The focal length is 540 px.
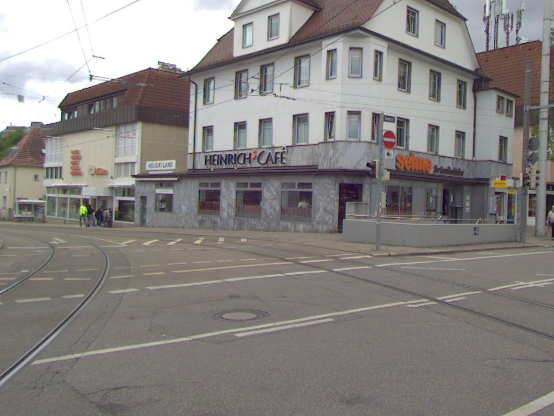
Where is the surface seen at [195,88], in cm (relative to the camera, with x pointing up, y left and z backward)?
(754, 536, -3538)

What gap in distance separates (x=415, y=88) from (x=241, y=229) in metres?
12.4

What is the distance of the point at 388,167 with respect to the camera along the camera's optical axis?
27.3 metres

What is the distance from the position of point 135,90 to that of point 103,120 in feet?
17.3

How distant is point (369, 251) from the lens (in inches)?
603

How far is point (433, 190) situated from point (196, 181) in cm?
1481

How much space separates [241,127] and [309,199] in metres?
7.18

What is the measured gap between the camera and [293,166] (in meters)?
28.1

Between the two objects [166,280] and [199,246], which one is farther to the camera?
[199,246]

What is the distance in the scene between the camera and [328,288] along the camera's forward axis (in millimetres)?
8857

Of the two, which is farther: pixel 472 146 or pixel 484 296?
pixel 472 146

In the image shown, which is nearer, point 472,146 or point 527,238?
point 527,238

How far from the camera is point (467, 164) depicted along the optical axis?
33511mm

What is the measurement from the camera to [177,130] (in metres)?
43.9

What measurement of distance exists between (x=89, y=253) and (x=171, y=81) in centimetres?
3300

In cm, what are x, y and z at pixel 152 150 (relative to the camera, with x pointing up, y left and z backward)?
(438, 983, -4262)

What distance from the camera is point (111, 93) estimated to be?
51615 millimetres

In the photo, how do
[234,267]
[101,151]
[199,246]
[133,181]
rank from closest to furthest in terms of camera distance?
[234,267] → [199,246] → [133,181] → [101,151]

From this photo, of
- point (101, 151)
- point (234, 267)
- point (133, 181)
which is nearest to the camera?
point (234, 267)

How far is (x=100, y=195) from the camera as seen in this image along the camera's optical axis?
1882 inches

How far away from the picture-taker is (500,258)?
13.7 meters

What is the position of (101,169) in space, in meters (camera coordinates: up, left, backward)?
(3.11, 14.89, -45.85)

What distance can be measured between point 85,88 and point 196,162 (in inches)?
904
